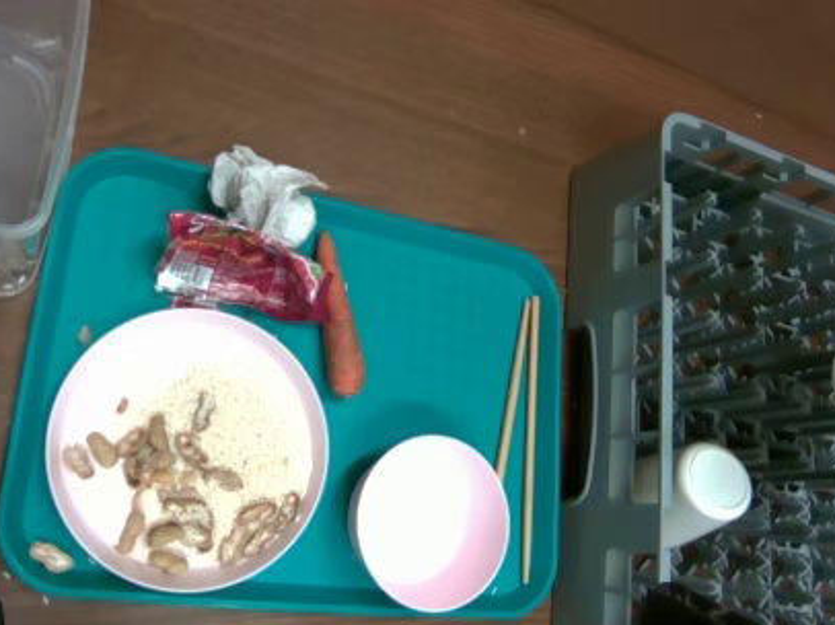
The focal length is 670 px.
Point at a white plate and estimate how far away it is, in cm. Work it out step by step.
Position in the image: (165, 342)
Opposite edges: (46, 450), (328, 450)
Size in the image = 328 - 46 = 282 px
Actual size ≈ 18.6 cm
Distance = focal length · actual size / size in the image = 670 · 18.6 / 282 = 44.2 cm
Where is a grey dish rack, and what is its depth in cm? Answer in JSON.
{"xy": [733, 245], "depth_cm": 63.4}
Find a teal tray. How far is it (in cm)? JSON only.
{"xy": [439, 280], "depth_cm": 55.6}
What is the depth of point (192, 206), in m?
0.491
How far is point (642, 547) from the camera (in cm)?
48.1
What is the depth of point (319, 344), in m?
0.507
